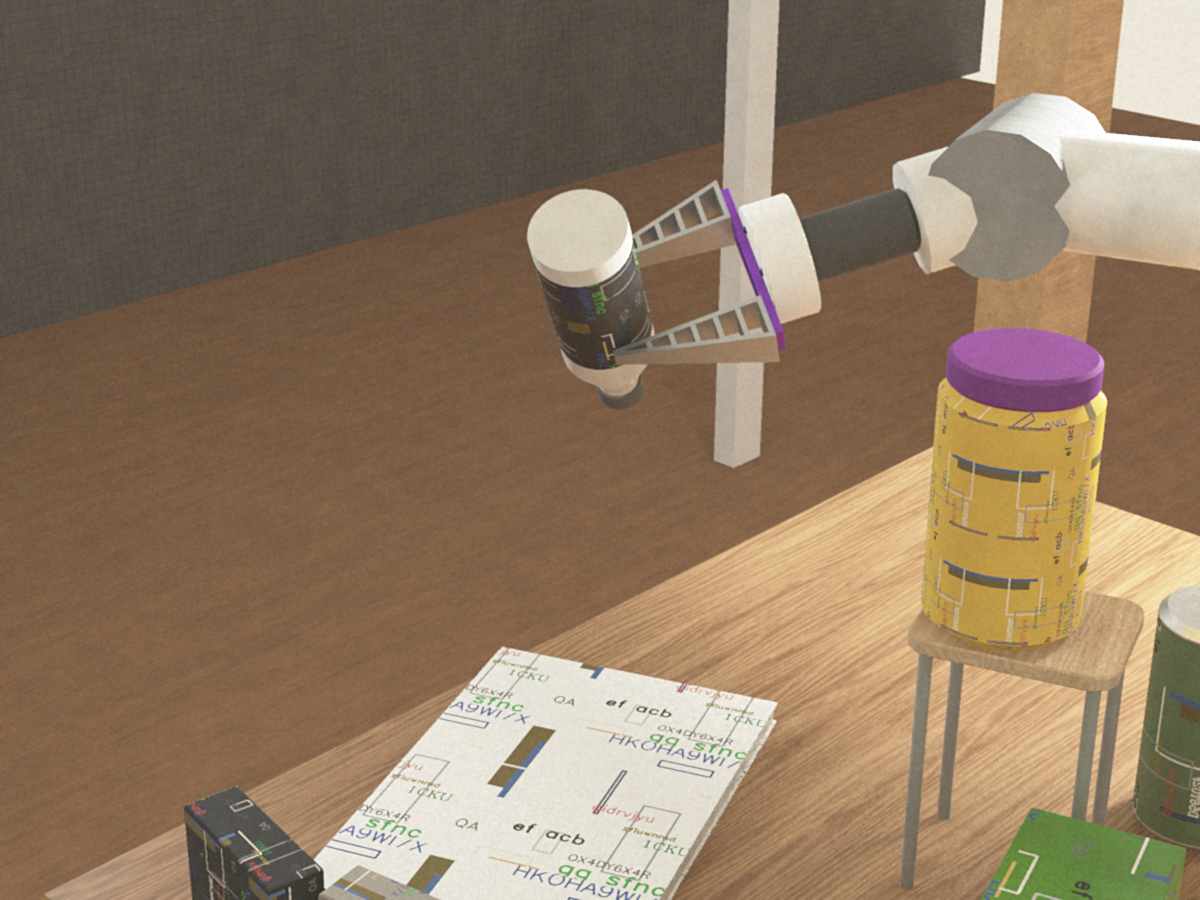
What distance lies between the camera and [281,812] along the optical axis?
41.20 inches

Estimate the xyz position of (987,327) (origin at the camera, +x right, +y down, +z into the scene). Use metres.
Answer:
(0.719, -0.227, 3.765)

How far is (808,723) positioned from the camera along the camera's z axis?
1.130 m

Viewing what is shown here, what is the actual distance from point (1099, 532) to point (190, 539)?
2098 mm

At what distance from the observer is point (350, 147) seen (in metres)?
4.502

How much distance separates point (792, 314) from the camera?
1.241 metres

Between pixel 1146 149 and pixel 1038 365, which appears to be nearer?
pixel 1038 365

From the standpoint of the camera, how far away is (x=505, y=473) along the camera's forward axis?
3445 millimetres

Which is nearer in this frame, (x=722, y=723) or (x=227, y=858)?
(x=227, y=858)

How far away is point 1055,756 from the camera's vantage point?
1101 mm

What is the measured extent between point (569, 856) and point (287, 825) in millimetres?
151

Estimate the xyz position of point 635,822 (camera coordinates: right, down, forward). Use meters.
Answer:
(0.018, 0.187, 1.019)

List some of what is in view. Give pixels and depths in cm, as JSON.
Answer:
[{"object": "bottle", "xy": [592, 289], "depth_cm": 118.2}]

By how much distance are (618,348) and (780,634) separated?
0.652ft

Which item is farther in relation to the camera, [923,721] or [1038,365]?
[923,721]

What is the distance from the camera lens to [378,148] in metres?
4.560

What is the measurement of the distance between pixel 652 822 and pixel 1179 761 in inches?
10.35

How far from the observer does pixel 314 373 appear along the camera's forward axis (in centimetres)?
385.6
